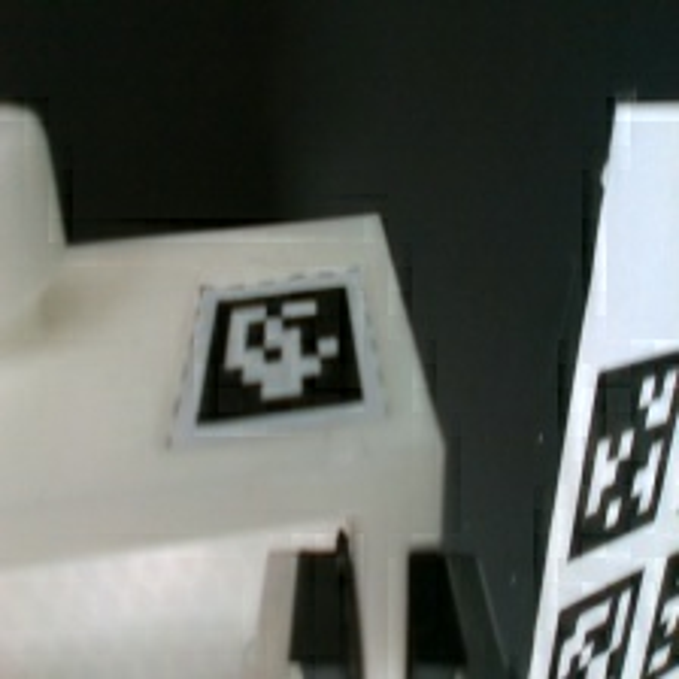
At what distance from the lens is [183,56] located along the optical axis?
99mm

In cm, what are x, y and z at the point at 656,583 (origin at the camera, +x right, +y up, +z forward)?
(14.1, -6.3, 21.6)

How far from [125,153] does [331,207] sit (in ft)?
0.152

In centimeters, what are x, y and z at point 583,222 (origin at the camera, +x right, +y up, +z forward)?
(7.4, 1.9, 14.9)

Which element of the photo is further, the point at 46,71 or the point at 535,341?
the point at 535,341

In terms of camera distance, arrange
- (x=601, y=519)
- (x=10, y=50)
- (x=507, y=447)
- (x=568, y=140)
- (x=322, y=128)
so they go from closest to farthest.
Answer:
(x=10, y=50) < (x=322, y=128) < (x=568, y=140) < (x=507, y=447) < (x=601, y=519)

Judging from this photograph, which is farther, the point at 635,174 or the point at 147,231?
the point at 635,174

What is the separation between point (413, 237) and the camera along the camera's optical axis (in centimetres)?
12.9

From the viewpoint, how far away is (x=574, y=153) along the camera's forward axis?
0.466 ft

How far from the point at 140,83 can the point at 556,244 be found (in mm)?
118

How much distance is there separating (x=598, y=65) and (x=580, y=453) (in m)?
0.079

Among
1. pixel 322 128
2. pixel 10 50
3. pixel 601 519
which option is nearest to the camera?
pixel 10 50

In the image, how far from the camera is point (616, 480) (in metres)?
0.187

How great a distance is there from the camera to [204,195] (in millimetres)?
107

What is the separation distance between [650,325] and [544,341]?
49 millimetres

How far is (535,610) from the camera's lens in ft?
0.617

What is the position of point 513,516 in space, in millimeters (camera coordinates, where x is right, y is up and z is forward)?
(60, -36, 170)

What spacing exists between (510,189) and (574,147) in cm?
2.2

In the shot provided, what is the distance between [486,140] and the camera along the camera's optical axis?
0.130m

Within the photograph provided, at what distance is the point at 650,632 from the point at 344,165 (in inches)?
8.13

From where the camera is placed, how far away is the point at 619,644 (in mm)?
217

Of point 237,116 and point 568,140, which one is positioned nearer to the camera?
point 237,116

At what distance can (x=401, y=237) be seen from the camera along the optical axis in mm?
127
